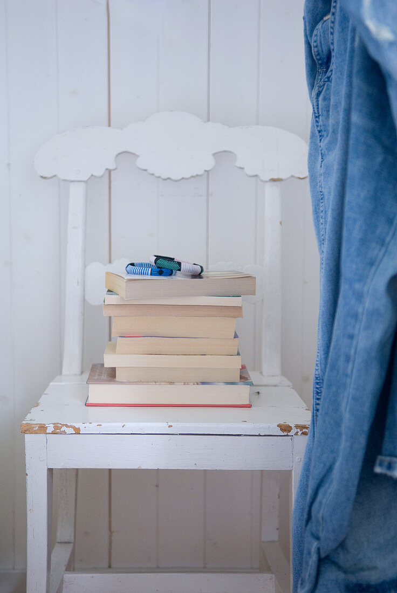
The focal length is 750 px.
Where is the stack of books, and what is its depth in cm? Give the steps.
Position in the image: (173, 342)
Edges: (88, 379), (254, 292)
Apparent size = √((254 - 88)² + (379 - 292)²) = 187 px
Actual size ≈ 25.0 cm
Depth = focal length · actual size / apparent size = 750 · 25.0 / 187 = 100.3 cm
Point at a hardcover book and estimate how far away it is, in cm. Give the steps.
Position in the image: (165, 391)
Edges: (89, 389), (248, 395)
Apparent size = √((248 - 89)² + (395 - 389)²) = 159 px
Actual size ≈ 21.3 cm
Depth = focal length · actual size / apparent size = 750 · 21.3 / 159 = 100.5 cm
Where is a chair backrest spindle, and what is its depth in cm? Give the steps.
Position in the image: (75, 279)
Edges: (71, 373), (78, 181)
Apparent size = √((78 - 71)² + (373 - 181)²) = 192 px
Actual size ≈ 30.2 cm
Depth = focal length · actual size / apparent size = 750 · 30.2 / 192 = 118.0 cm
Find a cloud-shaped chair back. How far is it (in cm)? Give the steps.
Position in the image: (172, 149)
Edges: (39, 149), (305, 147)
Apparent size = √((305 - 39)² + (149 - 147)²) = 266 px
Actual size ≈ 41.6 cm
Depth = focal length · actual size / apparent size = 750 · 41.6 / 266 = 117.3 cm
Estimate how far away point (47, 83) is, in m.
1.232
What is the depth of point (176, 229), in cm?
126.3
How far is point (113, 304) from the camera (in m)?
0.986
